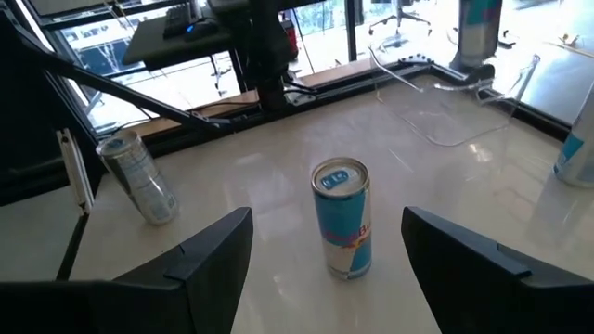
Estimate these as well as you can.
Q: In a horizontally flipped copy of this photo, which side would the silver soda can seen at (574, 166) be on compared with the blue can seen at (341, 174), left or right?
A: Left
Q: In a horizontally flipped copy of this photo, is the blue can seen at (341, 174) to the right or left of the silver soda can seen at (574, 166)?
A: Right
